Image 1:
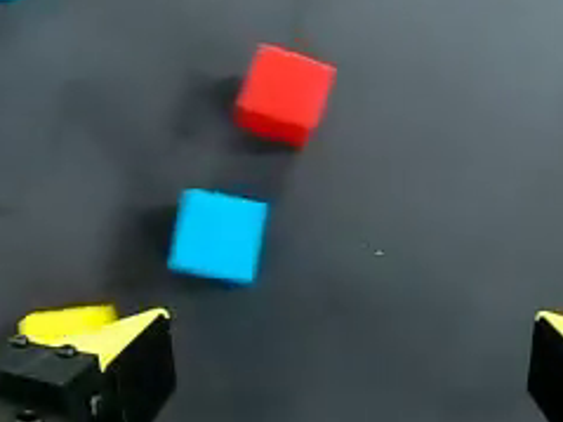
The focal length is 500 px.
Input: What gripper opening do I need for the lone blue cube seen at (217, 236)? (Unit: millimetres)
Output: about 33 mm
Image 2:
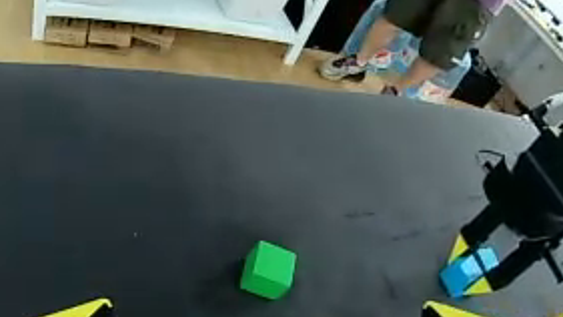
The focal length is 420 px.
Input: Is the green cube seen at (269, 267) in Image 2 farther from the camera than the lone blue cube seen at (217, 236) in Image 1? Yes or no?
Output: yes
